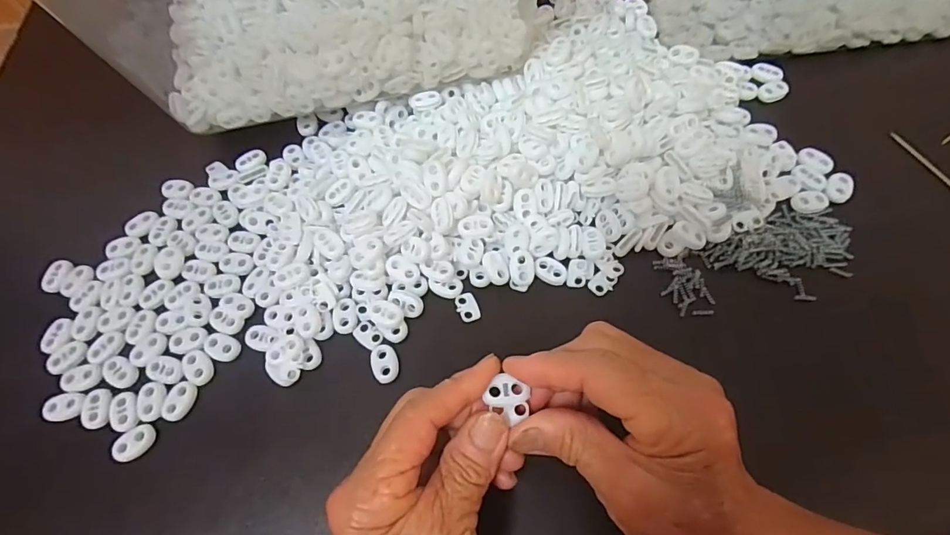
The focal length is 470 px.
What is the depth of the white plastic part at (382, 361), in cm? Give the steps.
Opposite edges: (384, 344), (384, 384)
Real span ≈ 2.4 cm
Span in the image = 384 − 344 = 40 px
Distance from the camera = focal length × real span / span in the image = 470 × 2.4 / 40 = 28.2 cm
